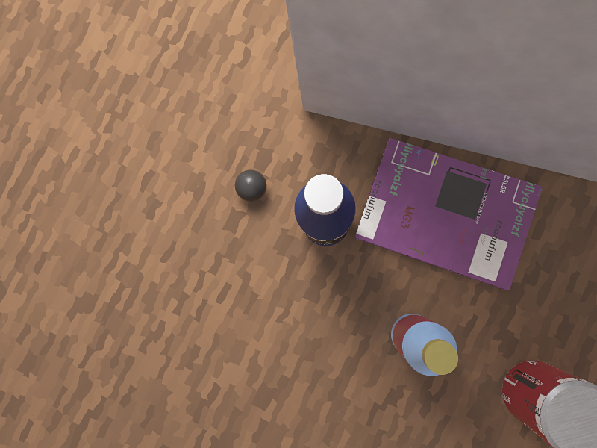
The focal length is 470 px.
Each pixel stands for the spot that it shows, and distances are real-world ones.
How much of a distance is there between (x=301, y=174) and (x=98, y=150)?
274 millimetres

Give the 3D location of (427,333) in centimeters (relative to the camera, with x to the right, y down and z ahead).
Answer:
(12.6, 10.7, 45.7)

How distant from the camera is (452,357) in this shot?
425 mm

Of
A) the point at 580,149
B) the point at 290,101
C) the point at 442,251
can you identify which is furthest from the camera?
the point at 290,101

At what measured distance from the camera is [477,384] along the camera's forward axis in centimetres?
56.3

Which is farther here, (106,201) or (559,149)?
(106,201)

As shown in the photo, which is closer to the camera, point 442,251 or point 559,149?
point 559,149

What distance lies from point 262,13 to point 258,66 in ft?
0.24

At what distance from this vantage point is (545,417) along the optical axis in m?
0.45

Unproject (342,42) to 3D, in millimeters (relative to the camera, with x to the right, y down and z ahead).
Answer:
(38, -156, 402)

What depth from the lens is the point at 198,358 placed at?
58.8 cm

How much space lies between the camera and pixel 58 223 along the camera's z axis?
617 mm

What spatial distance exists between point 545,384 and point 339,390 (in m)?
0.23

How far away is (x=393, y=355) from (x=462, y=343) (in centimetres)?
8.4

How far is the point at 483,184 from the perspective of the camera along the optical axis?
1.877ft

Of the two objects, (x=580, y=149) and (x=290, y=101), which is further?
(x=290, y=101)

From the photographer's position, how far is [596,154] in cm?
49.2

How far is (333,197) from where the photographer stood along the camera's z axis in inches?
14.32

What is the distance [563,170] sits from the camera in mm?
568

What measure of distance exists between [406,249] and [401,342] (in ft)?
0.40

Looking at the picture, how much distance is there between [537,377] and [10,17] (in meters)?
0.81

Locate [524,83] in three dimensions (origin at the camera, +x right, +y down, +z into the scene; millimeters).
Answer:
(187, -116, 387)

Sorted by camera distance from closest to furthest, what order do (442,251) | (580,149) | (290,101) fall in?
1. (580,149)
2. (442,251)
3. (290,101)
